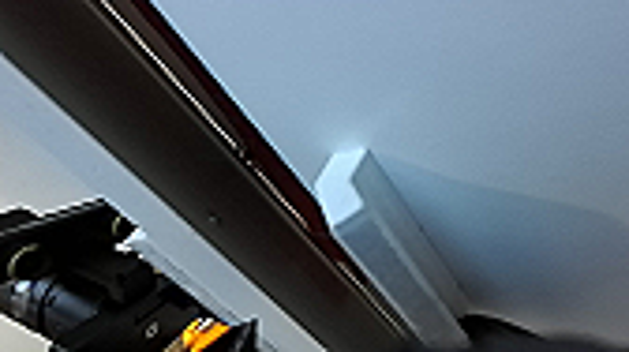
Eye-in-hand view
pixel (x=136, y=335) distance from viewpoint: 19.1 centimeters
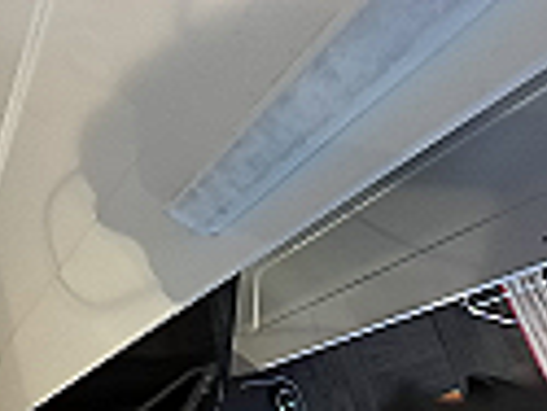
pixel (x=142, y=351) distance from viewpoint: 103.6 centimeters
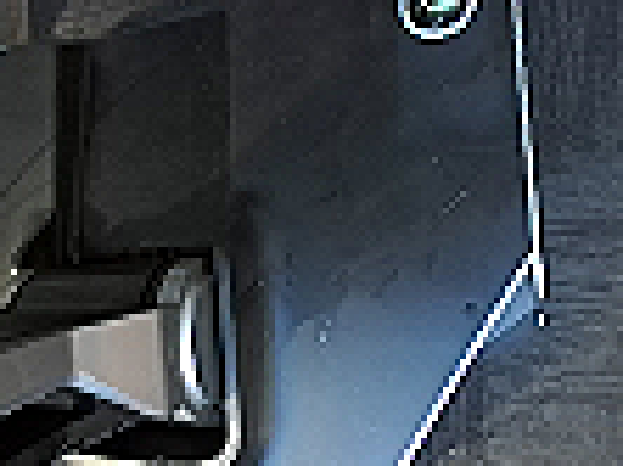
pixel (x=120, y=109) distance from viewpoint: 50.1 centimeters
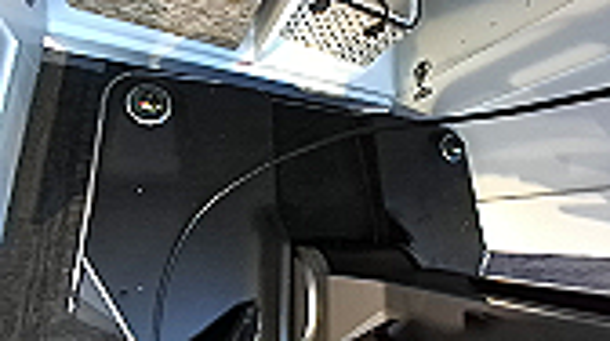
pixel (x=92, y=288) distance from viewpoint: 34.8 centimeters
